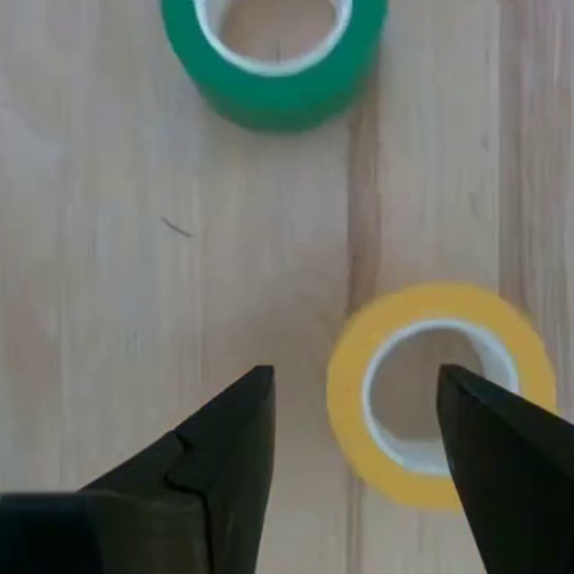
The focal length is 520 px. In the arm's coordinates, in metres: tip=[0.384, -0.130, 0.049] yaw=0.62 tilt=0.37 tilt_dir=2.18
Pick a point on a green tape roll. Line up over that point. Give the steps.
Green tape roll: pixel (275, 96)
Spot straight below the gripper: (343, 366)
Error right in the image ≈ -0.018 m
Error up in the image ≈ 0.072 m
Image right, in the arm's axes = (cos(yaw), sin(yaw)) = (cos(0.62), sin(0.62)) = (0.814, 0.581)
Image up, in the arm's axes = (-sin(yaw), cos(yaw)) = (-0.581, 0.814)
Move = error right · image right + error up · image up = -0.018 · (0.814, 0.581) + 0.072 · (-0.581, 0.814) = (-0.056, 0.048) m
Goal = tip + move = (0.384, -0.130) + (-0.056, 0.048) = (0.328, -0.082) m
Length of the move = √((-0.056)² + 0.048²) = 0.074 m
Lined up to begin with (within 0.02 m)? 0.074 ≥ 0.02, so no
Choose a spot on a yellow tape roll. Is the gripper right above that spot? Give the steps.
Yellow tape roll: pixel (402, 464)
Spot straight below the gripper: (343, 366)
Error right in the image ≈ 0.016 m
Error up in the image ≈ -0.026 m
Image right, in the arm's axes = (cos(yaw), sin(yaw)) = (cos(0.62), sin(0.62)) = (0.814, 0.581)
Image up, in the arm's axes = (-sin(yaw), cos(yaw)) = (-0.581, 0.814)
Move = error right · image right + error up · image up = 0.016 · (0.814, 0.581) + (-0.026) · (-0.581, 0.814) = (0.028, -0.012) m
Goal = tip + move = (0.384, -0.130) + (0.028, -0.012) = (0.412, -0.142) m
Length of the move = √(0.028² + (-0.012)²) = 0.030 m
Lined up (within 0.02 m)? 0.030 ≥ 0.02, so no
